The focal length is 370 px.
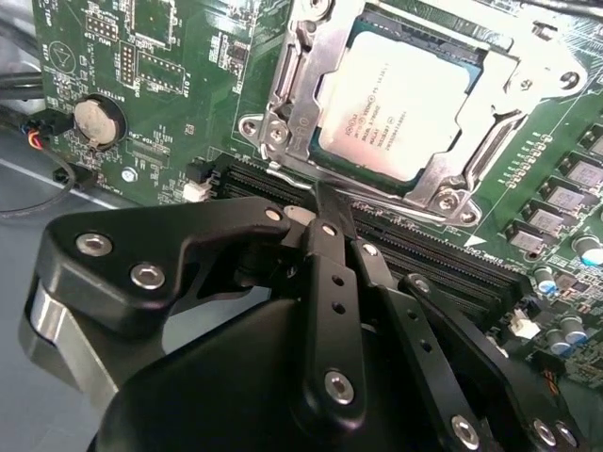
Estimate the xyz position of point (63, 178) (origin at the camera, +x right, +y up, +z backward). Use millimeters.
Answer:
(-118, 22, -184)

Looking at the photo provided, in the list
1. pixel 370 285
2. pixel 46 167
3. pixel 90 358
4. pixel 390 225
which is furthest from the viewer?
pixel 46 167

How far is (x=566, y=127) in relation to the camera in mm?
124

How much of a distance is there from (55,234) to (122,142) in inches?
4.61

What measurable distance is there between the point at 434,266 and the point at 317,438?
12.0 cm

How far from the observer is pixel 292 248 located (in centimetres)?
11.4

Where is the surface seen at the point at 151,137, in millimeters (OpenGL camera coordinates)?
(-67, 39, -167)

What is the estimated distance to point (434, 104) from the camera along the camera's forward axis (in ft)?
0.40

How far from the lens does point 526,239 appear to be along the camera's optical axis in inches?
5.62

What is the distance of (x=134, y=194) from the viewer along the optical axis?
0.620 ft

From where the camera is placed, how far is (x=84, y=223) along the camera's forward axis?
0.07m

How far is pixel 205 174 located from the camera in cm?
15.1

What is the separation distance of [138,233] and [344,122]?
83mm

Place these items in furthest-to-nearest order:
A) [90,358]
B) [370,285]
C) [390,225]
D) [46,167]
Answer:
1. [46,167]
2. [390,225]
3. [370,285]
4. [90,358]

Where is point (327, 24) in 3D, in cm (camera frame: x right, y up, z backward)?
(0.9, 6.4, -11.8)

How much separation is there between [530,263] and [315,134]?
0.345ft

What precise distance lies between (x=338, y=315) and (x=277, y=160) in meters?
0.09

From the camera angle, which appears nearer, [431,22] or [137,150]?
[431,22]

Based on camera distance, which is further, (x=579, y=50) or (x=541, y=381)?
(x=541, y=381)

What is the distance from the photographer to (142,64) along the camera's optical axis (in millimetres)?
149

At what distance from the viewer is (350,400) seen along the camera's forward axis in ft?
0.21

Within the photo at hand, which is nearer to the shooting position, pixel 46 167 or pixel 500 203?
pixel 500 203

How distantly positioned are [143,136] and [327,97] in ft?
0.29
